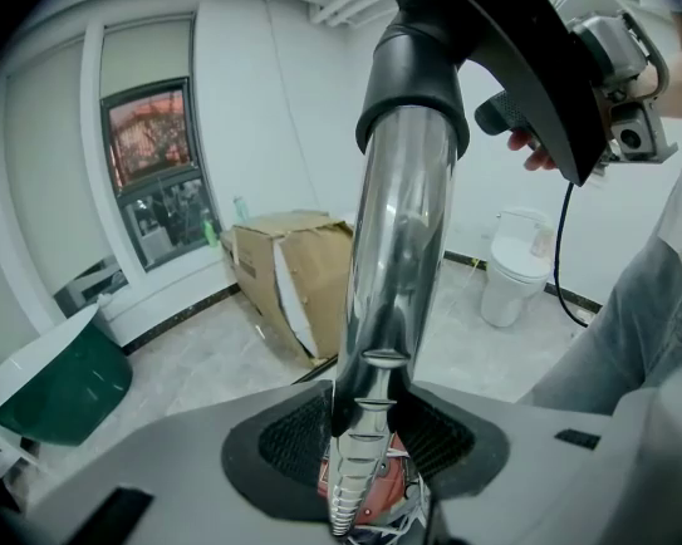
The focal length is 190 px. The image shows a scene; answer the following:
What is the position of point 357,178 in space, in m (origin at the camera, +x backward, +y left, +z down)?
(-2.130, -0.175, -1.109)

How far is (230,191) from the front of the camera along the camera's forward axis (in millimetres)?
1383

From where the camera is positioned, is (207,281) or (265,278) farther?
(207,281)

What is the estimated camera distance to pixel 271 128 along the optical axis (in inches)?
55.09

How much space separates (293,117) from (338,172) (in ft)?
2.339

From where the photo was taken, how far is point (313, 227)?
2.218ft

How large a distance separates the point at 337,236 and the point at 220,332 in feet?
3.554

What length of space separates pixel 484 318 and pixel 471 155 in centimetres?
130.0

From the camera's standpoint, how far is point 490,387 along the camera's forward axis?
2.026ft

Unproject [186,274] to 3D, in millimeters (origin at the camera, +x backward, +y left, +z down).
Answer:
(-1290, 1207, -5)

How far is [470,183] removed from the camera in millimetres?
1318

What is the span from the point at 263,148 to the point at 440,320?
188.9cm

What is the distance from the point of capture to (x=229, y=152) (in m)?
1.273

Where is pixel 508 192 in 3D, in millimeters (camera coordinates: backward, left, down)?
(-1116, -1291, -668)

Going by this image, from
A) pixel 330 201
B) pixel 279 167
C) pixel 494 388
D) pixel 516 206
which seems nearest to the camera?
pixel 494 388

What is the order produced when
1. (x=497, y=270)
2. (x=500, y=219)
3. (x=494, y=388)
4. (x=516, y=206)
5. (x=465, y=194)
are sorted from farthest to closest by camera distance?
(x=465, y=194) → (x=516, y=206) → (x=500, y=219) → (x=497, y=270) → (x=494, y=388)

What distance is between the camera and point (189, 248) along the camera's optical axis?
146.4 centimetres

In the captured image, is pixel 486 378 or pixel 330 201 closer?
pixel 486 378

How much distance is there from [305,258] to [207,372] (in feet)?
3.036

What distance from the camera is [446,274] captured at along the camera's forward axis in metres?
1.500

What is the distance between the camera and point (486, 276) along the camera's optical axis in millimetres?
1384

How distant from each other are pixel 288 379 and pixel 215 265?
3.706 feet

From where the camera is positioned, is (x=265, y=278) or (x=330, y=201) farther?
(x=330, y=201)
